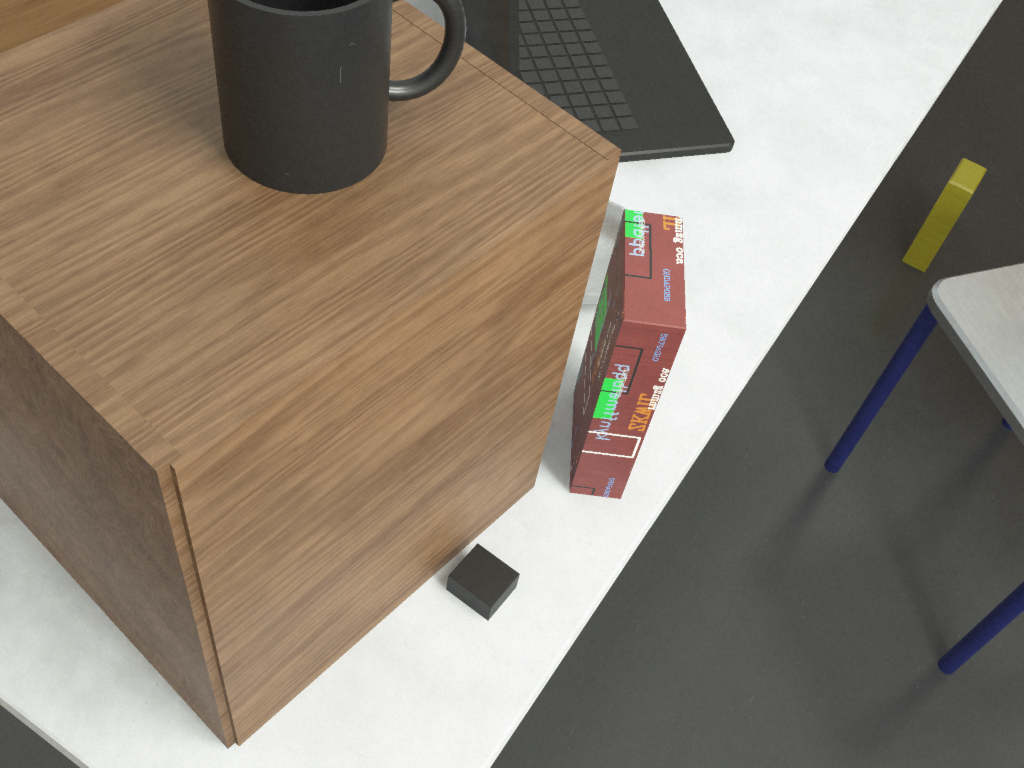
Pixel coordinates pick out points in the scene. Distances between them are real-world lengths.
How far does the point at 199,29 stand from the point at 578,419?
0.377 meters

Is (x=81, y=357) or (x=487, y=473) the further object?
(x=487, y=473)

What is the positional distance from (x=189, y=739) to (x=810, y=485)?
1.423 m

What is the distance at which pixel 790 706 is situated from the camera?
65.24 inches

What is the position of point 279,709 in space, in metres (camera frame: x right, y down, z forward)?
(-0.144, 0.201, 0.684)

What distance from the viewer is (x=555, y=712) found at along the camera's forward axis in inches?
63.31

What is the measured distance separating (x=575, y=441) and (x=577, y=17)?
20.90 inches

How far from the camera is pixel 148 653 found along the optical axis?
676 millimetres

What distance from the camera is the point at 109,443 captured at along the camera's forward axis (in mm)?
444

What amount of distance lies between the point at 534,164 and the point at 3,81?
0.853 ft

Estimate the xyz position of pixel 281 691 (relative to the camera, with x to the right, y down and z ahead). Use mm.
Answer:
(-139, 185, 666)

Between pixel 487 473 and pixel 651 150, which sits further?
pixel 651 150

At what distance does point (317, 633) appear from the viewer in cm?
65.0

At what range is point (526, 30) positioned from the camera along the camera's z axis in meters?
1.110

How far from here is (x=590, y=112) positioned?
1.046m

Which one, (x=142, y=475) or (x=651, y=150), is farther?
(x=651, y=150)

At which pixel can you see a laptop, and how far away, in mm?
[605,70], 1087 mm

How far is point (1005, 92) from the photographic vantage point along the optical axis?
2.658 metres
